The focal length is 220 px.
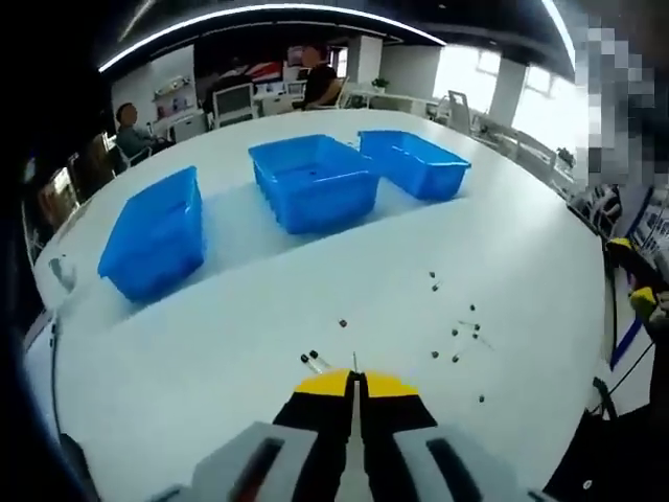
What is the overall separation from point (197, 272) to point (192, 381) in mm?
106

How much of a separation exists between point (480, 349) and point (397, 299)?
0.269ft

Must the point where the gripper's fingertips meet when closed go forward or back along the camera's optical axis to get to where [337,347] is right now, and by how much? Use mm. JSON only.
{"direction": "forward", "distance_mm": 21}

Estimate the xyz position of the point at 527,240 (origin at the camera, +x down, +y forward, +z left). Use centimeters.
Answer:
(-4.8, 25.7, -27.5)

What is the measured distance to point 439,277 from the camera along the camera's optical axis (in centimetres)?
19.3

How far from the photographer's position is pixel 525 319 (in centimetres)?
16.6

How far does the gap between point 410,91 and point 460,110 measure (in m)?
3.760

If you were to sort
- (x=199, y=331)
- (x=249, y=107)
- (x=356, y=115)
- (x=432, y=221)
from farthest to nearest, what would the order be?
(x=249, y=107) → (x=356, y=115) → (x=432, y=221) → (x=199, y=331)

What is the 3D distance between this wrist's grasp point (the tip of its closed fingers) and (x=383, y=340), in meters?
0.038

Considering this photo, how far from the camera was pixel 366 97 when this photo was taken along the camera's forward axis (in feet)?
10.389

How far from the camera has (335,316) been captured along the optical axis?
0.161 meters

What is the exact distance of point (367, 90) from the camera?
10.148 feet

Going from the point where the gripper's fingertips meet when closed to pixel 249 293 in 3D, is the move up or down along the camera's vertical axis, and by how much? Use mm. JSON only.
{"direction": "up", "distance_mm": 32}

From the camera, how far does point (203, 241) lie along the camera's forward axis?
0.663 feet

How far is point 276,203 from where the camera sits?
209mm

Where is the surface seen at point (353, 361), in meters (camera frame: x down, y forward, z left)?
(0.060, 0.139, -0.003)

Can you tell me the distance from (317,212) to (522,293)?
0.237m

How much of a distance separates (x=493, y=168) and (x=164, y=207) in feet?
2.450

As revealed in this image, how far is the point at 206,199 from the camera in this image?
0.262 meters

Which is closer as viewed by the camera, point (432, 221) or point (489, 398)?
point (489, 398)

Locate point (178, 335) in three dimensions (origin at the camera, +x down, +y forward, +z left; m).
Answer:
(0.052, 0.133, 0.139)

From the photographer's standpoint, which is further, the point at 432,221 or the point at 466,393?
the point at 432,221

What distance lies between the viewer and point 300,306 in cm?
16.4

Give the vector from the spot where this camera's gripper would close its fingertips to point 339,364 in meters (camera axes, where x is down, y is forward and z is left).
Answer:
(0.011, 0.013, 0.004)

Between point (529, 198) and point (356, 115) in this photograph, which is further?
point (356, 115)

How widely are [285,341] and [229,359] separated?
0.044 meters

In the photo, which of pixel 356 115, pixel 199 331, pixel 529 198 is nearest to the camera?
pixel 199 331
